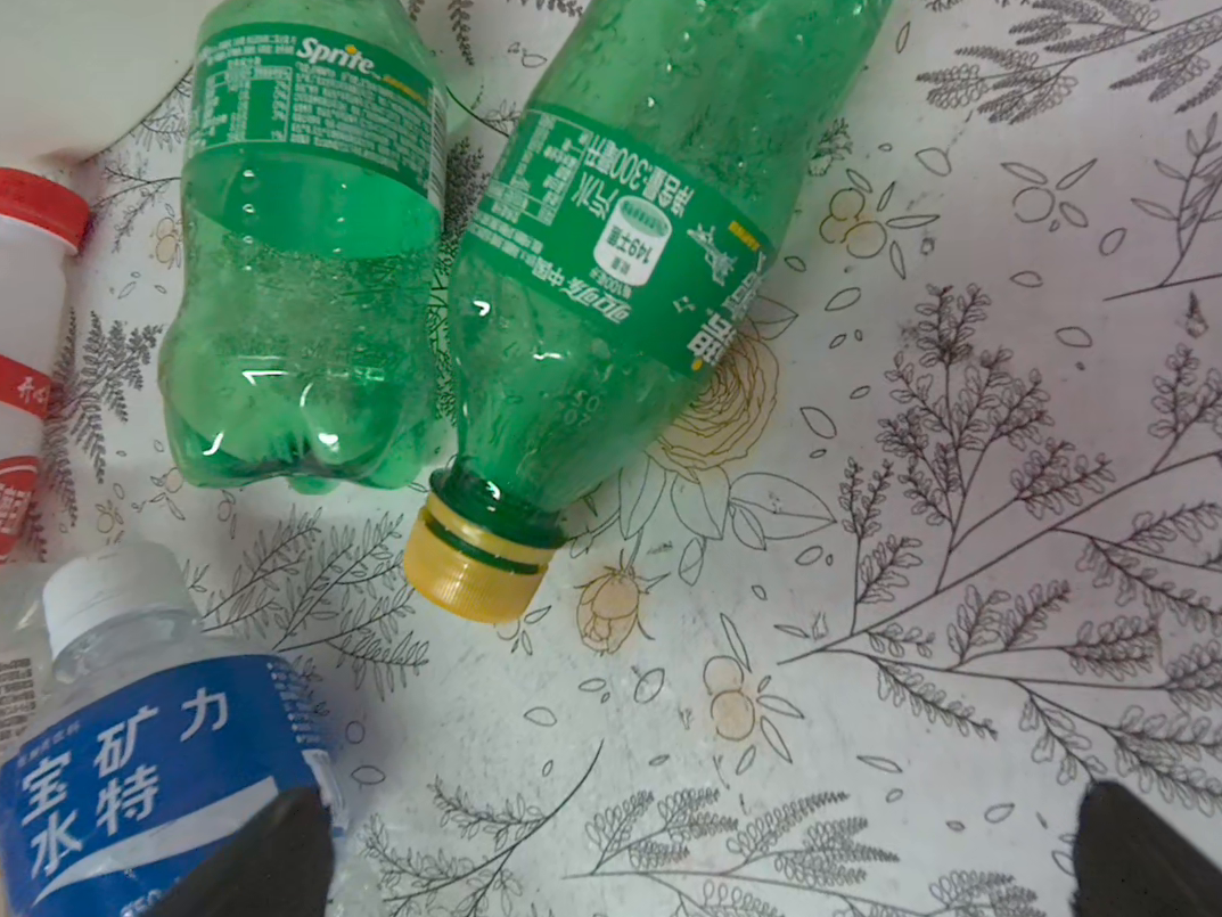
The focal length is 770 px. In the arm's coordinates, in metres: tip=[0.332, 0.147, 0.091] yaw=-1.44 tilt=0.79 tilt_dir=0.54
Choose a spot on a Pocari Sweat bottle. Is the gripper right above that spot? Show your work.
Pocari Sweat bottle: at (173, 734)
Where the gripper would land: (829, 729)
Offset right in the image ≈ -0.134 m
Offset up in the image ≈ 0.000 m
Image right, in the arm's axes = (cos(yaw), sin(yaw)) = (cos(-1.44), sin(-1.44)) = (0.130, -0.991)
Image up, in the arm's axes = (-sin(yaw), cos(yaw)) = (0.991, 0.130)
Move = offset right · image right + offset up · image up = -0.134 · (0.130, -0.991) + 0.000 · (0.991, 0.130) = (-0.017, 0.133) m
New position = tip + move = (0.332, 0.147) + (-0.017, 0.133) = (0.315, 0.280) m
Length of the move = √((-0.017)² + 0.133²) = 0.134 m
Lined up (within 0.02 m)? 0.134 ≥ 0.02, so no
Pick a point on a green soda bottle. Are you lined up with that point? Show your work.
Green soda bottle: at (637, 206)
Where the gripper would land: (829, 729)
Offset right in the image ≈ -0.018 m
Offset up in the image ≈ 0.090 m
Image right, in the arm's axes = (cos(yaw), sin(yaw)) = (cos(-1.44), sin(-1.44)) = (0.130, -0.991)
Image up, in the arm's axes = (-sin(yaw), cos(yaw)) = (0.991, 0.130)
Move = offset right · image right + offset up · image up = -0.018 · (0.130, -0.991) + 0.090 · (0.991, 0.130) = (0.087, 0.030) m
New position = tip + move = (0.332, 0.147) + (0.087, 0.030) = (0.419, 0.177) m
Length of the move = √(0.087² + 0.030²) = 0.092 m
Lined up (within 0.02 m)? 0.092 ≥ 0.02, so no
